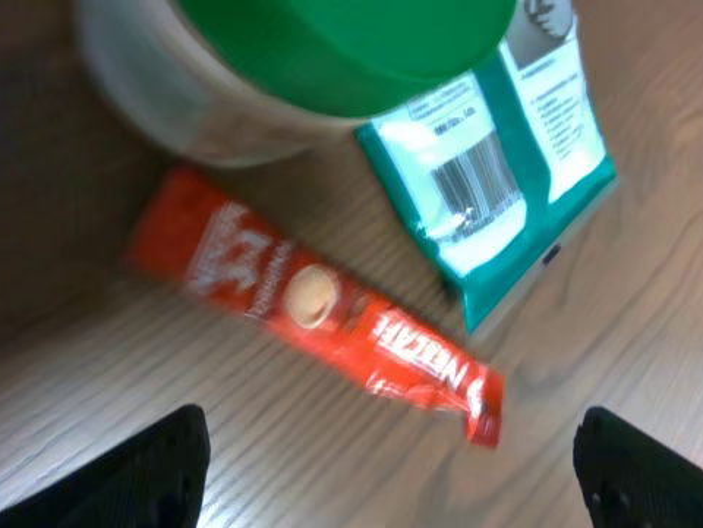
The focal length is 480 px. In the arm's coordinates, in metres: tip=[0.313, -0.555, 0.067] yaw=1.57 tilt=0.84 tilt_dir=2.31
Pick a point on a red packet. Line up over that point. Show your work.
Red packet: pixel (207, 244)
Spot straight below the gripper: (249, 384)
Error right in the image ~ -0.017 m
Error up in the image ~ 0.041 m
Image right, in the arm's axes = (cos(yaw), sin(yaw)) = (cos(1.57), sin(1.57)) = (0.001, 1.000)
Image up, in the arm's axes = (-sin(yaw), cos(yaw)) = (-1.000, 0.001)
Move = error right * image right + error up * image up = -0.017 * (0.001, 1.000) + 0.041 * (-1.000, 0.001) = (-0.041, -0.017) m
Goal = tip + move = (0.313, -0.555) + (-0.041, -0.017) = (0.272, -0.572) m
Distance to move = sqrt((-0.041)**2 + (-0.017)**2) = 0.044 m
Lined up before the move (within 0.02 m)? 0.044 >= 0.02, so no
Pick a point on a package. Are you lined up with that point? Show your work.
Package: pixel (488, 151)
Spot straight below the gripper: (249, 384)
Error right in the image ~ 0.089 m
Error up in the image ~ 0.086 m
Image right, in the arm's axes = (cos(yaw), sin(yaw)) = (cos(1.57), sin(1.57)) = (0.001, 1.000)
Image up, in the arm's axes = (-sin(yaw), cos(yaw)) = (-1.000, 0.001)
Move = error right * image right + error up * image up = 0.089 * (0.001, 1.000) + 0.086 * (-1.000, 0.001) = (-0.086, 0.089) m
Goal = tip + move = (0.313, -0.555) + (-0.086, 0.089) = (0.227, -0.466) m
Distance to move = sqrt((-0.086)**2 + 0.089**2) = 0.124 m
Lined up (within 0.02 m)? 0.124 >= 0.02, so no
